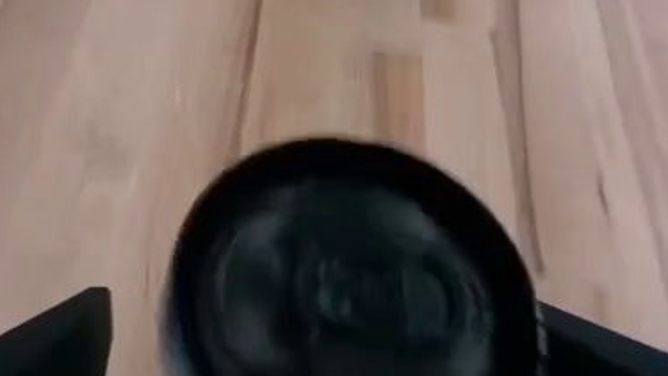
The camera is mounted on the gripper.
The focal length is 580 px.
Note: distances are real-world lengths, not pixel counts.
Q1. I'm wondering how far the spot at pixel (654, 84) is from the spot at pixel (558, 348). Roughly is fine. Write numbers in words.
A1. Thirteen inches

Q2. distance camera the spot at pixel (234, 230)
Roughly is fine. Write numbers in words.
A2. Three inches

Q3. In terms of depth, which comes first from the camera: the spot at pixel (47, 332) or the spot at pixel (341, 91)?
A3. The spot at pixel (47, 332)

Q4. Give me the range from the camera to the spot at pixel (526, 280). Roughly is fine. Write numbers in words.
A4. Four inches

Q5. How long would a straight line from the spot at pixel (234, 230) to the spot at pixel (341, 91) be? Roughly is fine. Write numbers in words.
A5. Nine inches

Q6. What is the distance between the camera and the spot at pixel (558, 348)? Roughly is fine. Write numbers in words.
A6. Four inches

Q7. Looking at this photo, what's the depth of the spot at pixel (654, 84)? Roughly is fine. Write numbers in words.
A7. Fourteen inches

